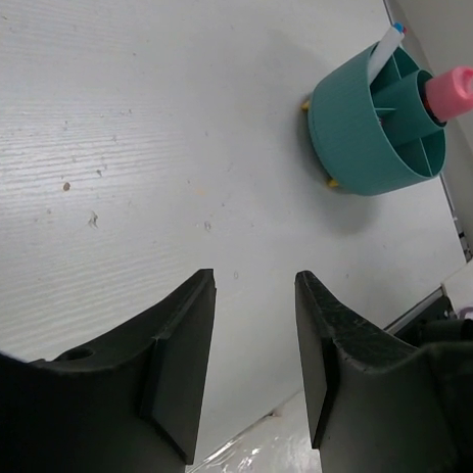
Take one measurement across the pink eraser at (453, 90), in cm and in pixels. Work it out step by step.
True size ≈ 4.1 cm
Opposite edges: (445, 72), (464, 113)
Size in the image = √((464 − 445)² + (113 − 72)²) = 45 px
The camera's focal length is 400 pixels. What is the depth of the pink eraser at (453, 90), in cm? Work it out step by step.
Depth = focal length × true size / size in the image = 400 × 4.1 / 45 = 36.4 cm
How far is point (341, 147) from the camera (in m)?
0.393
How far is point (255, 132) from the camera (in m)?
0.387
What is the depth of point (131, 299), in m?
0.271
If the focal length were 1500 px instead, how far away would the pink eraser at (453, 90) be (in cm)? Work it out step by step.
Depth = focal length × true size / size in the image = 1500 × 4.1 / 45 = 136.7 cm
